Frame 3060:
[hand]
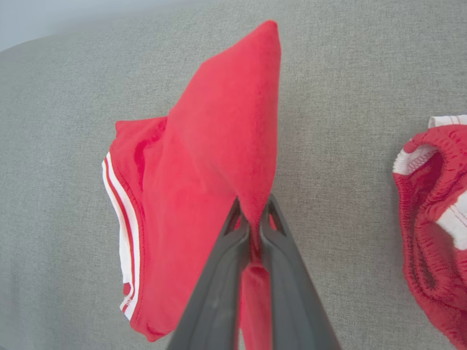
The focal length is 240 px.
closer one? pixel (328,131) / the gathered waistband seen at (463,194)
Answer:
the gathered waistband seen at (463,194)
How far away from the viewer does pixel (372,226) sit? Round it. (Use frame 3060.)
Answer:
17 centimetres
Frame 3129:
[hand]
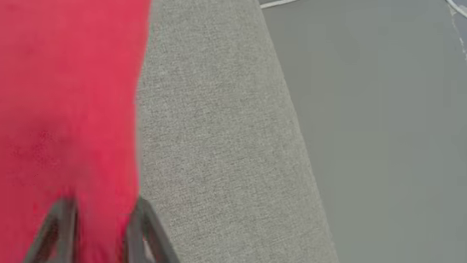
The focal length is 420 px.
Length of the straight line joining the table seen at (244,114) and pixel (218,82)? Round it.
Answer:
3 centimetres
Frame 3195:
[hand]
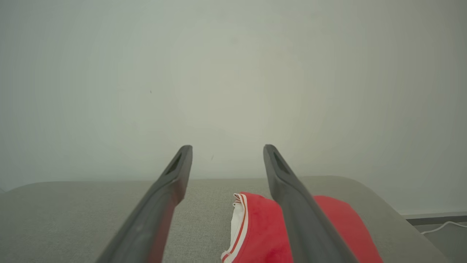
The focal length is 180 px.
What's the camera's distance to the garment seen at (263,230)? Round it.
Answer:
26 centimetres
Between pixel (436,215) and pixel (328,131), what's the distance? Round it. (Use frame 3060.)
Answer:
10 centimetres
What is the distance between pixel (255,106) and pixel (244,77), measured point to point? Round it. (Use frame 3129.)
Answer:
2 centimetres
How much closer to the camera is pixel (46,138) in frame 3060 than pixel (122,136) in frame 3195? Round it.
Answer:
28 centimetres
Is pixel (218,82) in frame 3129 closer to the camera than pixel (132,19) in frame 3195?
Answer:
yep
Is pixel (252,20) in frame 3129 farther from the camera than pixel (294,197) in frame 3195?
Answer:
yep
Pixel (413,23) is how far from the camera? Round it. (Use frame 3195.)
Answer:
48 centimetres
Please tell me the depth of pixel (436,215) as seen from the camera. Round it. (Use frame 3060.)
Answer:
12 centimetres
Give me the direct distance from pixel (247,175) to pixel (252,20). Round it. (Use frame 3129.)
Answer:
12 centimetres
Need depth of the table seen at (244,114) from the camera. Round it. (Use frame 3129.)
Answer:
30 centimetres
